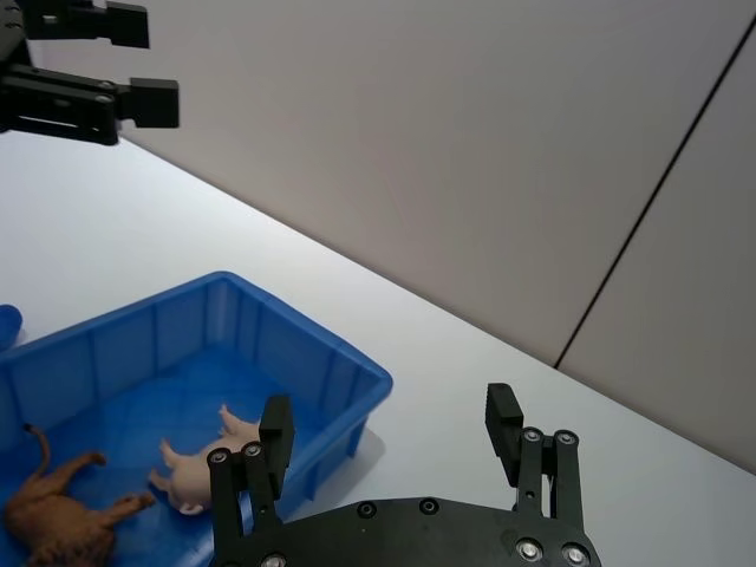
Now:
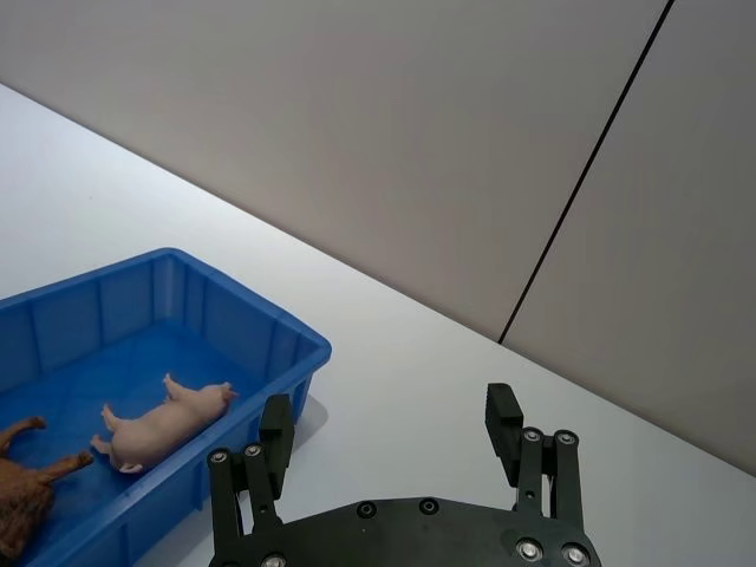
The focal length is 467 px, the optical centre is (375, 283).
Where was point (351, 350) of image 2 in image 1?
[404, 376]
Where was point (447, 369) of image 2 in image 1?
hidden
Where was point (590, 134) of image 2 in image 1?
[664, 152]
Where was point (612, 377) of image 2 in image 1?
[681, 409]
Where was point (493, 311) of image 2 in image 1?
[551, 336]
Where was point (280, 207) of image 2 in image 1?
[325, 222]
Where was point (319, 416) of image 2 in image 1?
[376, 450]
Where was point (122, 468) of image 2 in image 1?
[181, 508]
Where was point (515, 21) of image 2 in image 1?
[584, 33]
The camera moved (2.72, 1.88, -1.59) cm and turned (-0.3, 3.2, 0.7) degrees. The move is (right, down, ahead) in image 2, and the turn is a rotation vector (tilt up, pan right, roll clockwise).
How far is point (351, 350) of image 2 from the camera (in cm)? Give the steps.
Match in image 1: (404, 376)
Lens distortion: small
Without the rotation = (404, 376) rotated by (0.3, -3.2, -0.7) degrees = (379, 373)
Disparity in x = 379 - 351 = 28 px
Pixels from centre = 379 - 375 = 4 px
Depth = (focal length * move right - pixels from centre * move ahead) / disparity = (467 * 2.72 - 4 * (-1.59)) / 28 = (1270.24 - (-6.36)) / 28 = 1276.6 / 28 = 45.6 cm
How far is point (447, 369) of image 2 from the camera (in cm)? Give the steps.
Match in image 1: hidden, so can't triangulate
Depth by eye ~ 46.5 cm
